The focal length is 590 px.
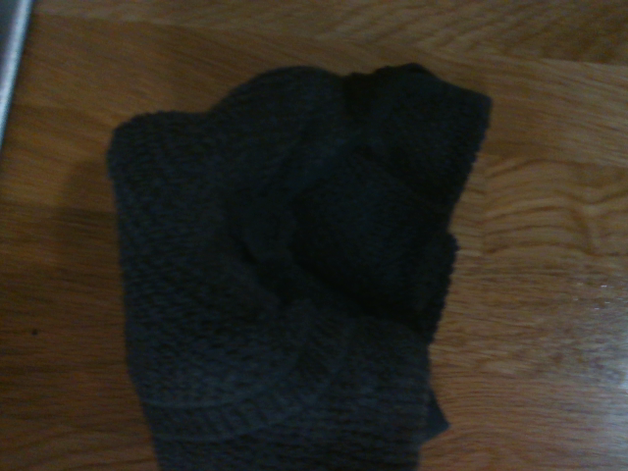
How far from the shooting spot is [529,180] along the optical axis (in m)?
0.279

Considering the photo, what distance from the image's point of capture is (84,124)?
298mm

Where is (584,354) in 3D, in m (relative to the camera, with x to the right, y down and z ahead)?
(0.119, 0.055, 0.265)

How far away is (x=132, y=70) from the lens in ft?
0.987

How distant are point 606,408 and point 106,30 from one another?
29.7 centimetres

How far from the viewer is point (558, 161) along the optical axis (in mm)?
280

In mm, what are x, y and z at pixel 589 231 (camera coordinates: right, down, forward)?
(125, 1, 274)

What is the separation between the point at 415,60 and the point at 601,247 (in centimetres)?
12.3

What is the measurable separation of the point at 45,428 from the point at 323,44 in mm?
224

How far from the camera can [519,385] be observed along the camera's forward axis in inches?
10.41

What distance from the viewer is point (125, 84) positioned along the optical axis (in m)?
0.300

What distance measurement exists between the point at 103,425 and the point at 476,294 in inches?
7.06

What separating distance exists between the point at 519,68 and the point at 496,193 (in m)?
0.063

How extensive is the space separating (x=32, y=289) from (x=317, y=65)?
17.5cm

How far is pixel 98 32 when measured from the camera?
30.6 centimetres

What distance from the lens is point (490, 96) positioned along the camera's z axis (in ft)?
0.936

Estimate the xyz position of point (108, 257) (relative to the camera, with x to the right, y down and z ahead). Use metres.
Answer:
(-0.099, 0.013, 0.286)

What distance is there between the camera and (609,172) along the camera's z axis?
0.910 ft
